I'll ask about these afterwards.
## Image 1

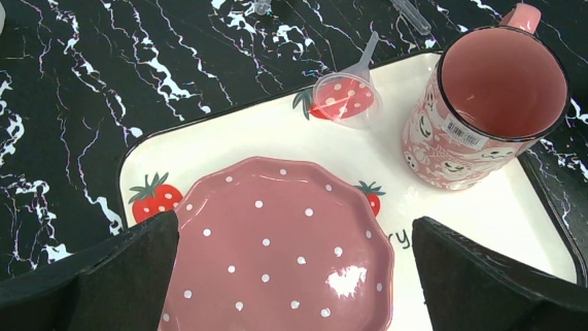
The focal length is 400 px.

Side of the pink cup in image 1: right.
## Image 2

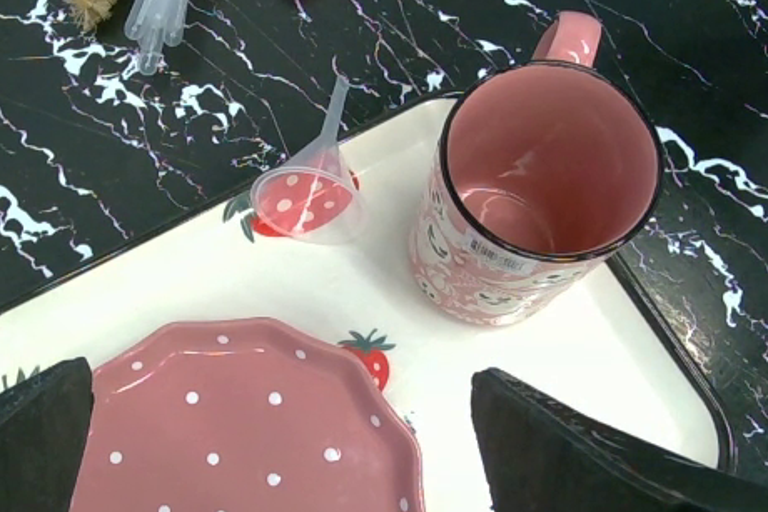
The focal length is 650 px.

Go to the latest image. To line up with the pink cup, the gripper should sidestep right.
